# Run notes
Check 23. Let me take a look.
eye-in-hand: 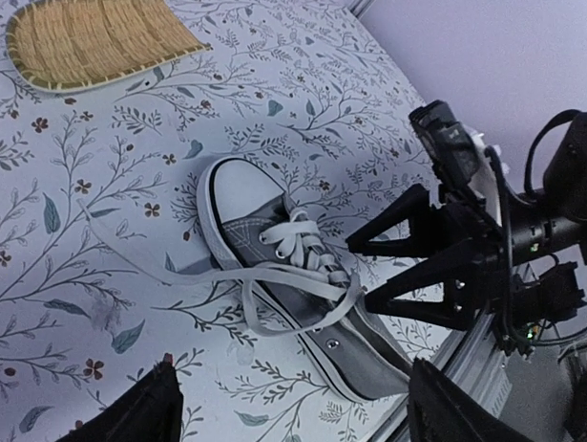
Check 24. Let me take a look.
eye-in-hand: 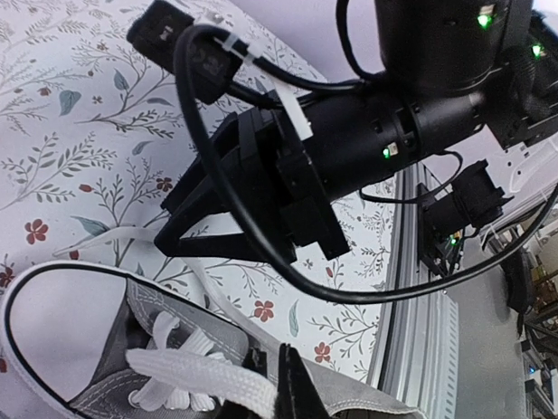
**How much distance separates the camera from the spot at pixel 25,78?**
18.6 centimetres.

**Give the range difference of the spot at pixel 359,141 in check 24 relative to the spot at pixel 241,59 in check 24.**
2.0 centimetres.

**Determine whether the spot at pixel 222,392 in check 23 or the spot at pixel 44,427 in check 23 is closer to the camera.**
The spot at pixel 44,427 in check 23.

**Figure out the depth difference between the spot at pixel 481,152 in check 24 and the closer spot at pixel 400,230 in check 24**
18.1 centimetres.

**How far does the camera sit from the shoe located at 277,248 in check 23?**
23.7 centimetres.

